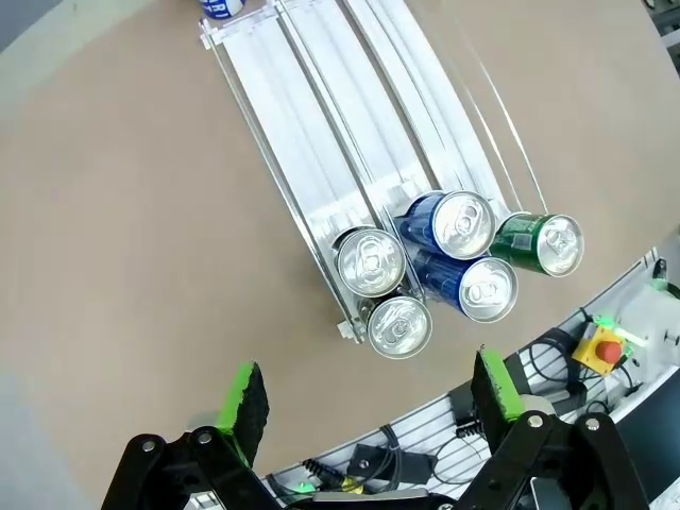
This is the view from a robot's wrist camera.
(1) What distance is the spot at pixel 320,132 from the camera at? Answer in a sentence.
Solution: Its depth is about 38.8 cm.
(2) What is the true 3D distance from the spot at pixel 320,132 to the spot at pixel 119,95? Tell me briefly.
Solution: About 24.4 cm apart.
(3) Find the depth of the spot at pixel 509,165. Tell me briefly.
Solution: 41.5 cm from the camera.
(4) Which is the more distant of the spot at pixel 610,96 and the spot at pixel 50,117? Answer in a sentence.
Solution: The spot at pixel 610,96 is further away.
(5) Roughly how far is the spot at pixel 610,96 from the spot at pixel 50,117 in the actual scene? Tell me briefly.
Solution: Roughly 75.6 cm in a straight line.
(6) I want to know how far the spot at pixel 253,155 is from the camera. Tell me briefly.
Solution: Maybe 39.1 cm.
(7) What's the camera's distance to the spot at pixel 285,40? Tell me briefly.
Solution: 37.4 cm or so.
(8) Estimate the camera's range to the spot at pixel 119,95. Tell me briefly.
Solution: About 36.9 cm.
